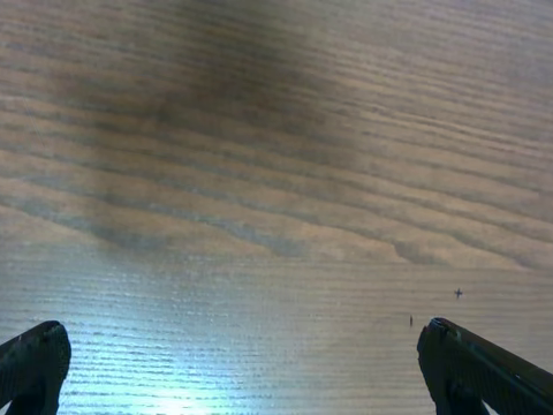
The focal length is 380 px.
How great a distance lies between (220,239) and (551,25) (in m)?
0.280

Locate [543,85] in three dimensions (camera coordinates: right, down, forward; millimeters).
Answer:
(187, -86, 277)

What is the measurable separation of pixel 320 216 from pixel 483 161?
0.401 ft

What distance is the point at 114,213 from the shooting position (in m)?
0.188

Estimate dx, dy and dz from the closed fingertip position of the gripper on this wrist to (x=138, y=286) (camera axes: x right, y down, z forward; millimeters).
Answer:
(-64, 8, 96)

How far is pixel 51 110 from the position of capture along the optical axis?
181 millimetres

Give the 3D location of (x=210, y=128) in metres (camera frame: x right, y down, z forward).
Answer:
(-0.037, -0.044, 0.205)

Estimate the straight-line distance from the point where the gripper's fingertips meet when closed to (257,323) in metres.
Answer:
0.119

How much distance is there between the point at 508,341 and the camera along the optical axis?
0.853 ft

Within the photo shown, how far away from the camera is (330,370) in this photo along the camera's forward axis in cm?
22.1

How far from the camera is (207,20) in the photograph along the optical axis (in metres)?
0.207

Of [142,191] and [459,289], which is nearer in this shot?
[142,191]

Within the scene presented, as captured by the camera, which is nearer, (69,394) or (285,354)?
(69,394)

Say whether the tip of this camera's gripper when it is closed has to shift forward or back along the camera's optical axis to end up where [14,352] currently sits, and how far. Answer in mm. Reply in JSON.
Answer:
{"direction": "back", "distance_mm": 25}

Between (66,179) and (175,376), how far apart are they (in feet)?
0.387

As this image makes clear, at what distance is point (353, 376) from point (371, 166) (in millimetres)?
126

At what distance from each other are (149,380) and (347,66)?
0.212 m

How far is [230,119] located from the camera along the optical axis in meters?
0.209

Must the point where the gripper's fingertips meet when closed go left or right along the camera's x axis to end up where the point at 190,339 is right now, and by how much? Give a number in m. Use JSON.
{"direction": "left", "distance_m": 0.038}

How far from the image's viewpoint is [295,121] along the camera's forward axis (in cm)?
22.0

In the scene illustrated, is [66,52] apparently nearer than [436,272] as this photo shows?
Yes

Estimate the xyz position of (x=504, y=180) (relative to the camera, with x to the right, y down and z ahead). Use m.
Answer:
(0.153, -0.018, 0.264)

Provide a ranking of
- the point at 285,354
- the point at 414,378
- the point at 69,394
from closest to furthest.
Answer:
the point at 69,394 < the point at 285,354 < the point at 414,378

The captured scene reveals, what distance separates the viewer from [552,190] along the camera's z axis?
10.87 inches

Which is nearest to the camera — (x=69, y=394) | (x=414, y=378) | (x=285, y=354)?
(x=69, y=394)

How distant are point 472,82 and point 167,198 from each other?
214 mm

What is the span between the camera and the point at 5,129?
17.4cm
